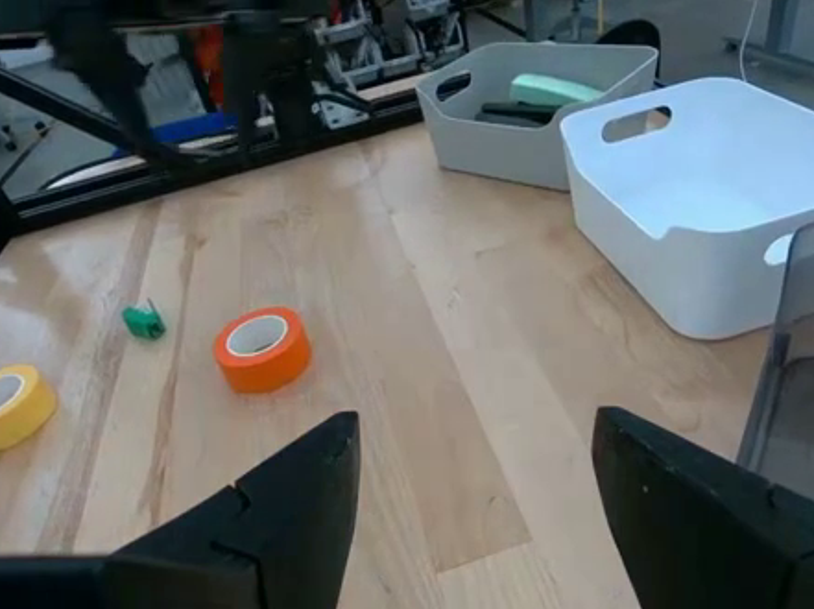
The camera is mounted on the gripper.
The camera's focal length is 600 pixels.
Compared with the white bin near 696,194, the jaws are further to the left in the image.
The horizontal direction the white bin near 696,194 must move in the image to reach the yellow roll near 2,408 is left.
Toward the orange tape roll near 261,344, the white bin near 696,194 must move in the image in this vertical direction: down.
